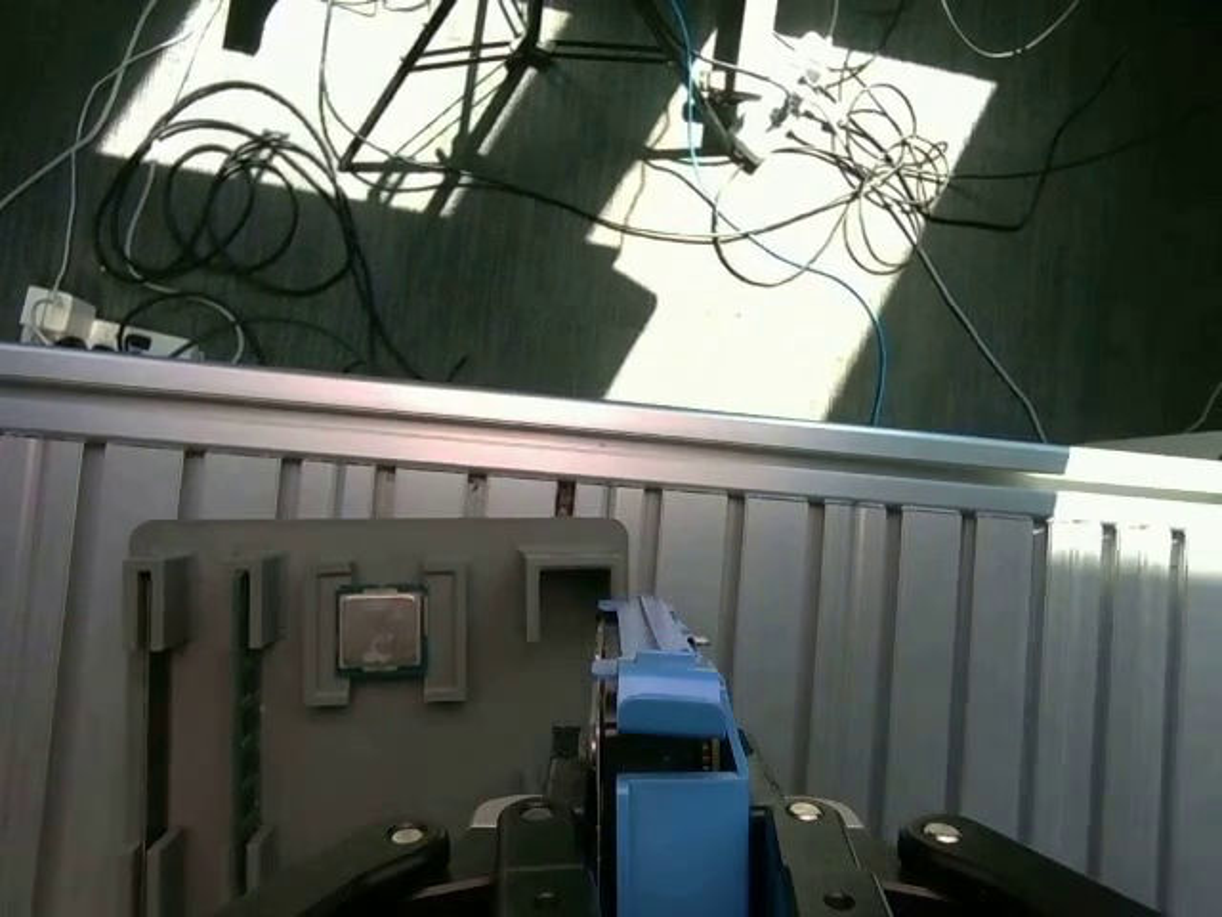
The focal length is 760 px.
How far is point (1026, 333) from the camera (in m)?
1.333
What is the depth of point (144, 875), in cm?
28.7
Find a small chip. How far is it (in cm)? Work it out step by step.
Location: (379, 640)
Edge pixels: (338, 631), (422, 631)
Size in the image = 422 - 338 = 84 px
Physical size ~ 3.3 cm
Depth = focal length * physical size / size in the image = 760 * 3.3 / 84 = 29.9 cm
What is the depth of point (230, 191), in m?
1.137
